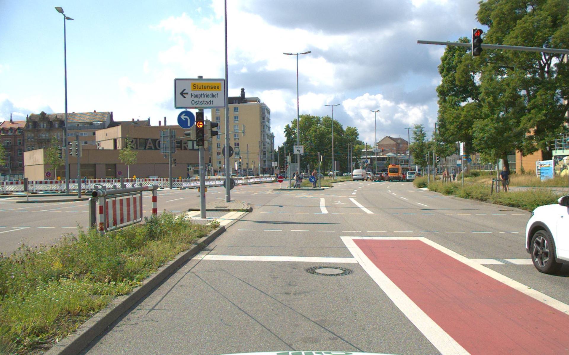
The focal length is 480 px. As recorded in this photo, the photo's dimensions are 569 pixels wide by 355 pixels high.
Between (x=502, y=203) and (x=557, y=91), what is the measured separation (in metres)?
26.2

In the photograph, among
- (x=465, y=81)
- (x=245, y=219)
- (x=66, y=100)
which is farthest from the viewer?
(x=465, y=81)

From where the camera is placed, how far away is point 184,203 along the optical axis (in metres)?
24.7

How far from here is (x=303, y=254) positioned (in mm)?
9058

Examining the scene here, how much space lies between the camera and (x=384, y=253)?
913 cm

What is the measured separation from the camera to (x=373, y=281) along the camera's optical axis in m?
6.78

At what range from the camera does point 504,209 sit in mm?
20994

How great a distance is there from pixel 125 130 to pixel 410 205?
4704cm

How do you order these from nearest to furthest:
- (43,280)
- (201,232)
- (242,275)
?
(43,280)
(242,275)
(201,232)

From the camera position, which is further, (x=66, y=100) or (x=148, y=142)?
(x=148, y=142)

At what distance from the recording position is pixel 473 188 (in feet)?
93.8

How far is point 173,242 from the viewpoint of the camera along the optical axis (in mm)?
8700

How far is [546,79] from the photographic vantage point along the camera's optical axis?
53152mm

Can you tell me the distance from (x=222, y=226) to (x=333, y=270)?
228 inches

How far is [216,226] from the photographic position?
1268cm

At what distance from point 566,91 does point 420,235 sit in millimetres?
50169

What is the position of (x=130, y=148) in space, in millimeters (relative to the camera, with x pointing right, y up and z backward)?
(-18037, 2845, -54500)

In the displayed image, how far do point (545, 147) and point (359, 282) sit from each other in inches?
1697

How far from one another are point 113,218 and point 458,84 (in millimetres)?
47461

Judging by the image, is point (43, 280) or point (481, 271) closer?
point (43, 280)

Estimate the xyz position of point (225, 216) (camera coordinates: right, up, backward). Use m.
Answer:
(-2.21, -1.41, -16.67)

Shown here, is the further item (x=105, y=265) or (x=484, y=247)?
(x=484, y=247)

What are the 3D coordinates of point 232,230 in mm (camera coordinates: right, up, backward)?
(-1503, -1438, -12782)
